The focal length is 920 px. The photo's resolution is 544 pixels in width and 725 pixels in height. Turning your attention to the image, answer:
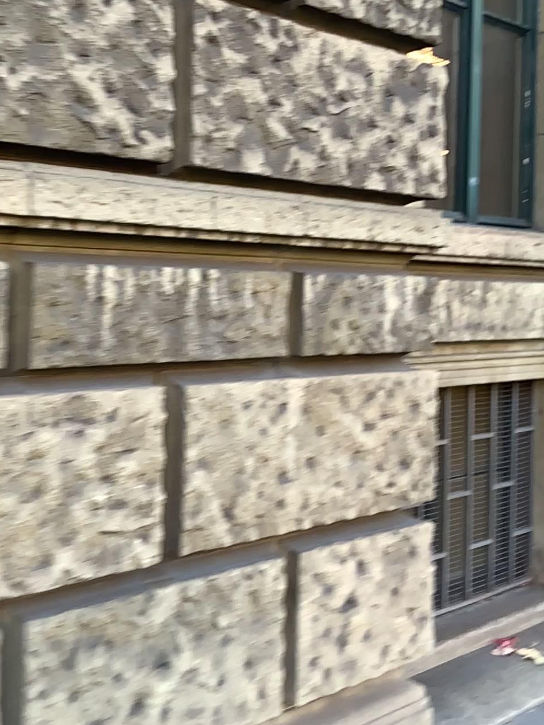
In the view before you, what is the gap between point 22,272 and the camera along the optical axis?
6.70 ft

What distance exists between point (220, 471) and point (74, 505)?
469 mm

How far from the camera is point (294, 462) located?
271 centimetres

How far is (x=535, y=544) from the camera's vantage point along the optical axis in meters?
4.58

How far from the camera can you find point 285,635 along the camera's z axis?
108 inches

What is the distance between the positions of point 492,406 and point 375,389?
1.56 meters

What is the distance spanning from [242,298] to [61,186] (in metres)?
0.67

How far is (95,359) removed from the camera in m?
2.20

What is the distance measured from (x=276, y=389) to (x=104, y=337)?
23.9 inches

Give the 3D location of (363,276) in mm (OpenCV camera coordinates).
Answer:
(288, -270, 2902)

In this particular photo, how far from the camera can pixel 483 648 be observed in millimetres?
3964

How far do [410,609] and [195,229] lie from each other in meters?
1.52

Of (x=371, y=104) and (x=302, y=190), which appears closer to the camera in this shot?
(x=302, y=190)

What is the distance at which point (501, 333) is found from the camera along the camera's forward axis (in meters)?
3.90

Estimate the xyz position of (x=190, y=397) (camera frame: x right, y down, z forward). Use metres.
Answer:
(-0.21, 0.09, 2.41)

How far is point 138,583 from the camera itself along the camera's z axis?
235cm

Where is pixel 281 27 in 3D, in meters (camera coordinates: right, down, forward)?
(0.03, -0.96, 2.55)

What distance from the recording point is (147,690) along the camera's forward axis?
2385 millimetres

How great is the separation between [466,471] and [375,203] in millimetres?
1752
